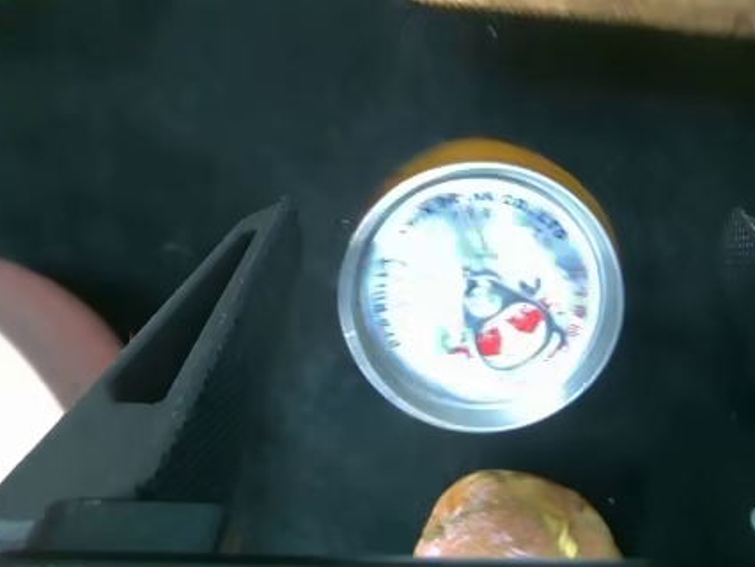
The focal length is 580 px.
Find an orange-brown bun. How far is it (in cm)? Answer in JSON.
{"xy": [505, 523], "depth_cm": 20.0}
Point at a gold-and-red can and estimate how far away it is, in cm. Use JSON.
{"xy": [482, 293], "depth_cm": 12.8}
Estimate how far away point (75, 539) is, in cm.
6.1
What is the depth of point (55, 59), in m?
0.204
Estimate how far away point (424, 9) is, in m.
0.192
